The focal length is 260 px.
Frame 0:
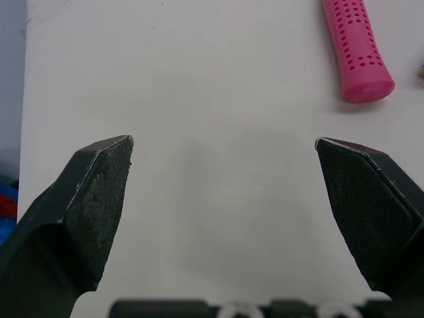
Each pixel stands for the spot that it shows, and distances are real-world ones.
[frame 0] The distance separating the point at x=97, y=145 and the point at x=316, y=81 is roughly 0.138 meters.
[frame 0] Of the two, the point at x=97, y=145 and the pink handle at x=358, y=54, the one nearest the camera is the point at x=97, y=145.
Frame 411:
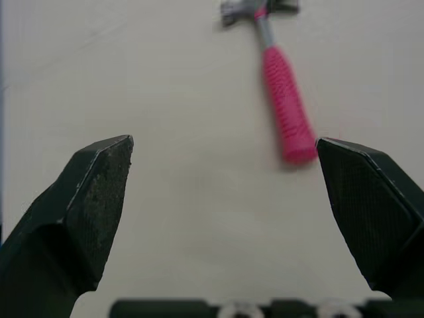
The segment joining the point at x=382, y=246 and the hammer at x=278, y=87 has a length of 0.163 meters.
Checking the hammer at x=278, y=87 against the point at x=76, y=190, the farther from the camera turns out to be the hammer at x=278, y=87.
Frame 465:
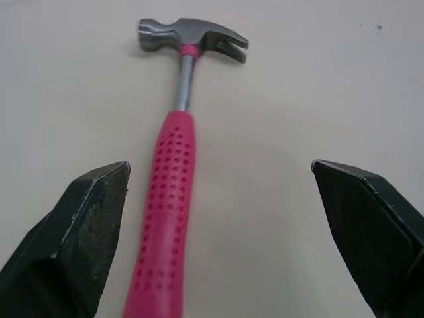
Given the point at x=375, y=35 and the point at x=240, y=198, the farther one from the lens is the point at x=375, y=35.
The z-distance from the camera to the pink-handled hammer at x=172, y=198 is 0.124 meters.
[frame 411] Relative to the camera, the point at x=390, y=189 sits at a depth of 0.061 meters.
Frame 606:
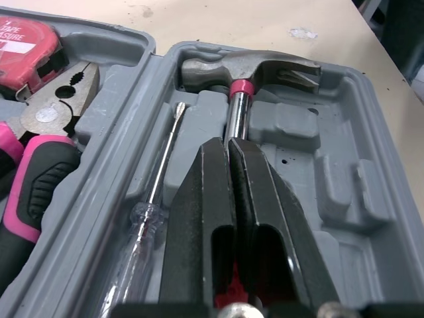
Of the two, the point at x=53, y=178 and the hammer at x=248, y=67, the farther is the hammer at x=248, y=67.
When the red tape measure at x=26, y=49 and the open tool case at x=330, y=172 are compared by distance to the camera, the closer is the open tool case.
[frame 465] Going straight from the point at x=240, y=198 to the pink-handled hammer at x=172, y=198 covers 0.034 meters.
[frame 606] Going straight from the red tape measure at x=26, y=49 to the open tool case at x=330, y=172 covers 0.162 meters.
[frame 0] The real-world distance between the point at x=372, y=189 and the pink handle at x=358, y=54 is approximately 0.115 meters.
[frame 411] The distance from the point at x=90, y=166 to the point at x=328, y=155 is 0.076 meters.
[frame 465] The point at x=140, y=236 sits 0.128 meters from the camera.
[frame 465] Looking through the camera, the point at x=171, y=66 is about 0.176 meters away.
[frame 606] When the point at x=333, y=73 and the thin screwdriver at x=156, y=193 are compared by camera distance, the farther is the point at x=333, y=73.
